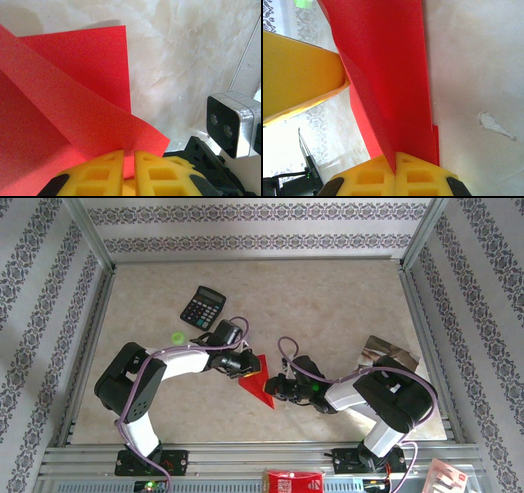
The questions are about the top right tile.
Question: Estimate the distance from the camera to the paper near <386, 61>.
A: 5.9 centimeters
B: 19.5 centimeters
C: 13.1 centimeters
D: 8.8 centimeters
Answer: D

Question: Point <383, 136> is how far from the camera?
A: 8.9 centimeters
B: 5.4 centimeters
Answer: A

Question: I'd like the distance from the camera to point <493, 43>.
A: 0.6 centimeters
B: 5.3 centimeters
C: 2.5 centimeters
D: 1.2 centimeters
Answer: B

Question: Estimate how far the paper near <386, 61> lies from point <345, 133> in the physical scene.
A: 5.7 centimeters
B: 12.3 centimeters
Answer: B

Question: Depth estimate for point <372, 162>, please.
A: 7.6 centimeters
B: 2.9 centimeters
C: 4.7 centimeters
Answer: A

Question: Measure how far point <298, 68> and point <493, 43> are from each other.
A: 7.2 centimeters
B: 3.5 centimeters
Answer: A

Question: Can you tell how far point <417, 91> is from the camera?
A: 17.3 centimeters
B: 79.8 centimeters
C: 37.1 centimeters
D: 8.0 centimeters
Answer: D

